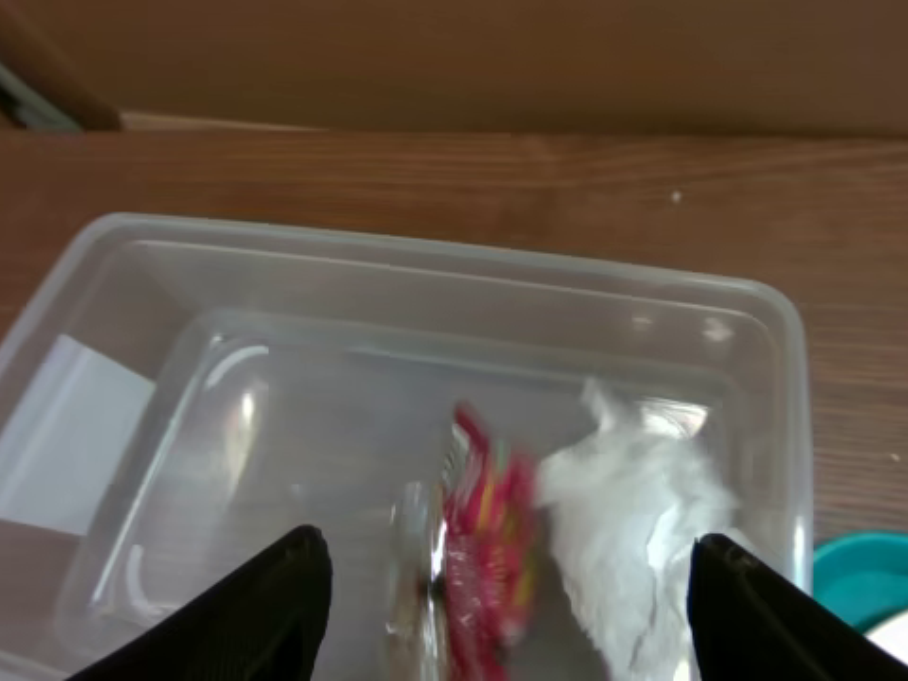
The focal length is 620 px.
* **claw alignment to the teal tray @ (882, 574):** Right: 0.159 m / down: 0.132 m
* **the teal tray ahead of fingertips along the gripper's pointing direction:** 0.120 m
